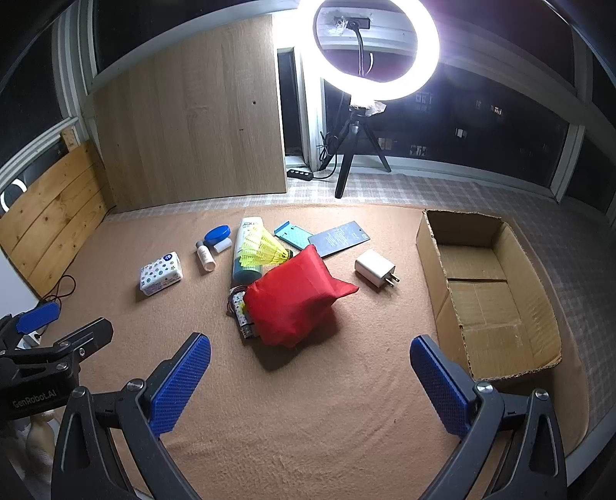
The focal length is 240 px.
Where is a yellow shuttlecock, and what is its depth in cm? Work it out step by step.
Location: (268, 250)
Opposite edges: (249, 266), (274, 238)
Span in the image = √((274 − 249)² + (266 − 238)²) = 38 px
True span ≈ 5.1 cm
Depth = focal length × true span / span in the image = 240 × 5.1 / 38 = 32.2 cm
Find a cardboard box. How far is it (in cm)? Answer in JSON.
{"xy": [497, 327], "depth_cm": 23.4}
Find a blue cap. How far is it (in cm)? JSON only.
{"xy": [219, 233], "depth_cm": 38.1}
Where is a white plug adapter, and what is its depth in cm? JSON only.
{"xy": [375, 268], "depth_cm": 30.1}
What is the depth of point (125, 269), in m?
0.371
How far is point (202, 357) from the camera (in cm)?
10.0
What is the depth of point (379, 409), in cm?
20.2
